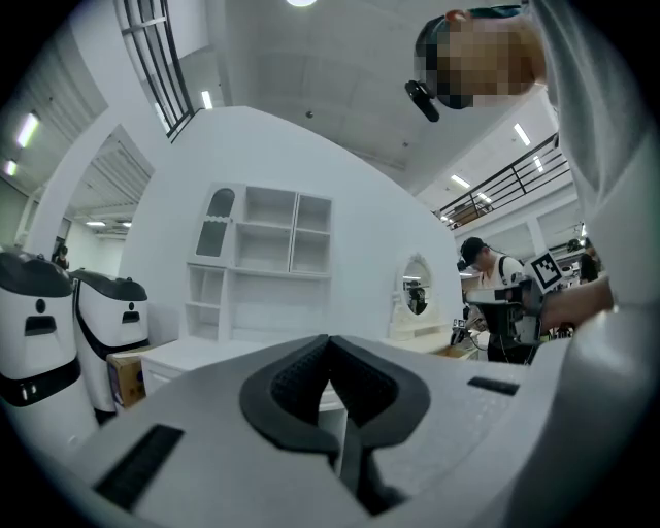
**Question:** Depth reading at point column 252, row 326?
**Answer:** About 3.5 feet

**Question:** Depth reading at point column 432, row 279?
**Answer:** About 5.3 feet

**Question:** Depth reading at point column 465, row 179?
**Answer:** About 10.6 feet

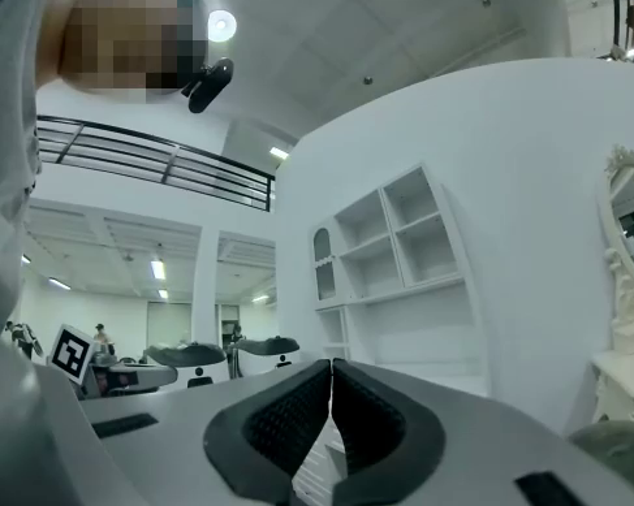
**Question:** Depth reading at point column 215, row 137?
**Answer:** About 8.7 feet

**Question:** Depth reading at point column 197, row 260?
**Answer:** About 6.6 feet

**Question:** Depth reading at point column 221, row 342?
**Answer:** About 20.6 feet

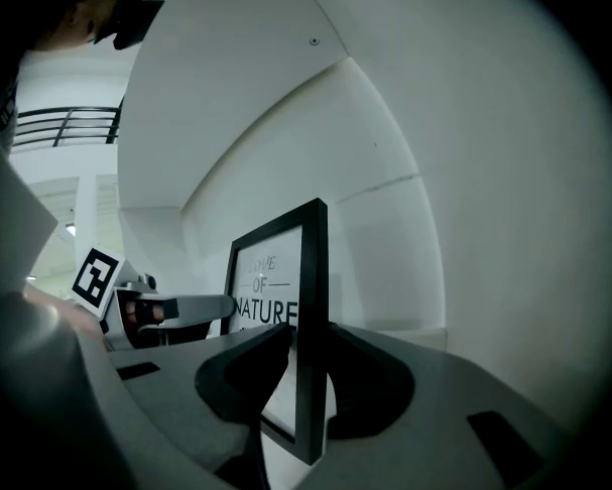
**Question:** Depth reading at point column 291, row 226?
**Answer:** About 0.4 feet

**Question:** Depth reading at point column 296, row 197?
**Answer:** About 0.8 feet

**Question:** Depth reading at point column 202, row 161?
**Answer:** About 1.1 feet

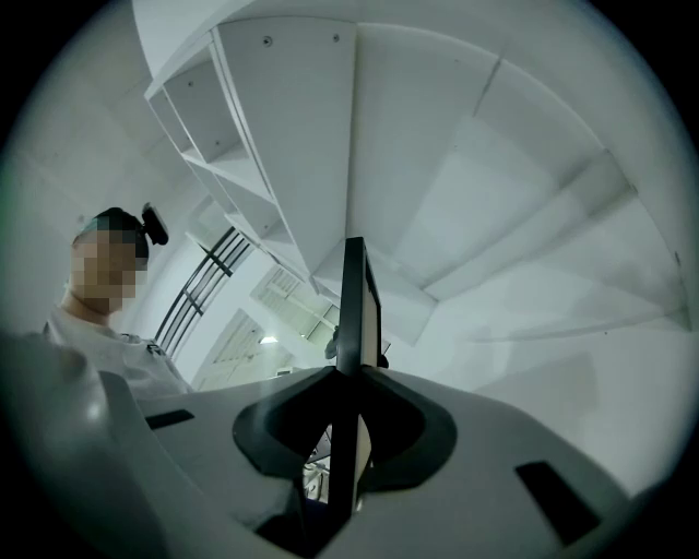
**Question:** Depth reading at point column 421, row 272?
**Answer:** About 2.1 feet

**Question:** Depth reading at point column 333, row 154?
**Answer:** About 1.1 feet

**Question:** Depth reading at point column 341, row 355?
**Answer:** About 0.3 feet

